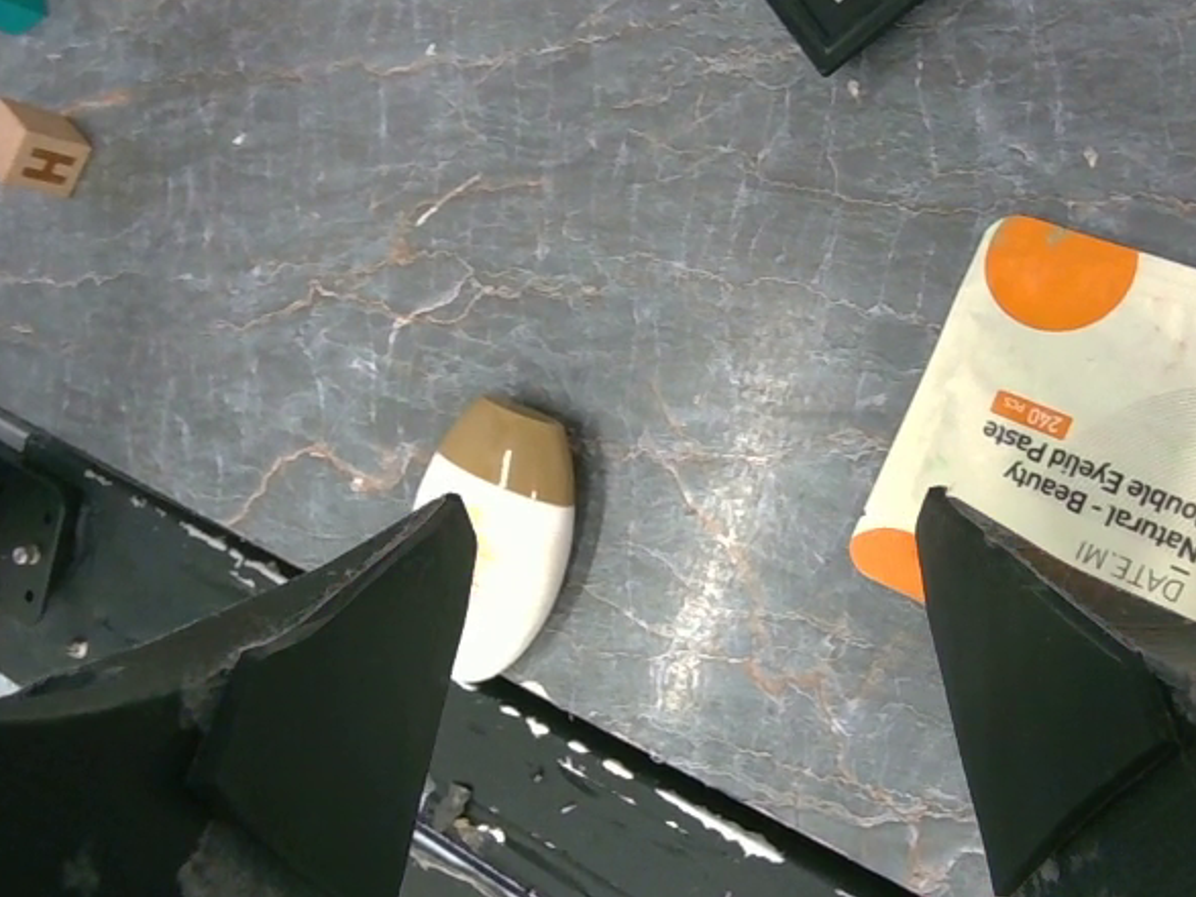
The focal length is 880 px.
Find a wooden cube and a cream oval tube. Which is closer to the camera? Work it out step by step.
Wooden cube: at (31, 147), depth ≈ 39.4 cm
Cream oval tube: at (500, 463), depth ≈ 29.0 cm
Comparison: 29.0 < 39.4
Answer: cream oval tube
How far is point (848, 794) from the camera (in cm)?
26.7
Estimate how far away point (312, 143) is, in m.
0.359
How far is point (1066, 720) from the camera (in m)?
0.089
